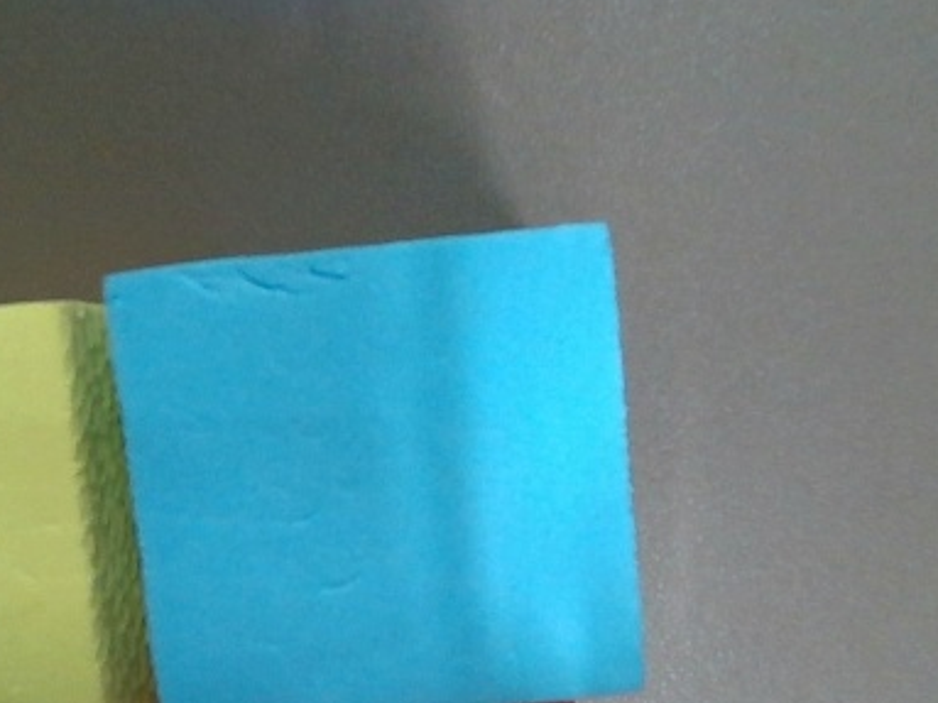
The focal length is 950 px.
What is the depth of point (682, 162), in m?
0.173
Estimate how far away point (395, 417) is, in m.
0.115
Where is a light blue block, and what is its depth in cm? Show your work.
Pixel: (375, 432)
Opposite edges: (134, 510), (626, 455)
Size in pixels = sqrt((626 - 134)^2 + (510 - 455)^2) = 495 px
Actual size ≈ 6.0 cm
Distance from the camera = focal length * actual size / size in pixels = 950 * 6.0 / 495 = 11.5 cm
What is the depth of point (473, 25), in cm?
17.0
